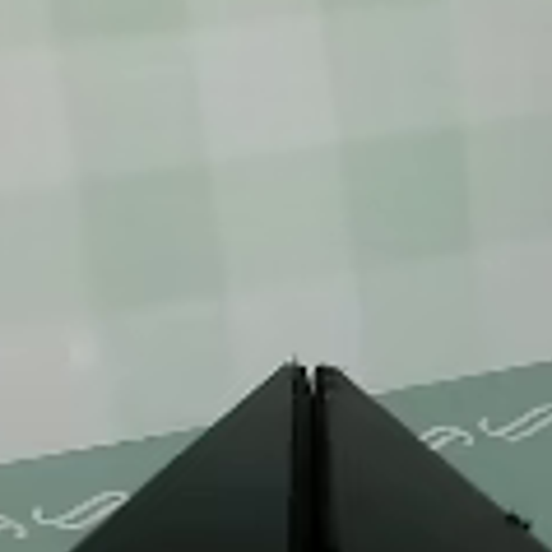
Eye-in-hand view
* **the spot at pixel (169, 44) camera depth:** 12.7 inches.
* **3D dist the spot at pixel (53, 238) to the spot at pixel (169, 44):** 2.6 inches.
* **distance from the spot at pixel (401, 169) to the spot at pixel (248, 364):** 3.0 inches.
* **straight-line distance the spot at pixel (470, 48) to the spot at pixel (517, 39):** 0.6 inches.
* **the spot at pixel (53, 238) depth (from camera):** 12.8 inches.
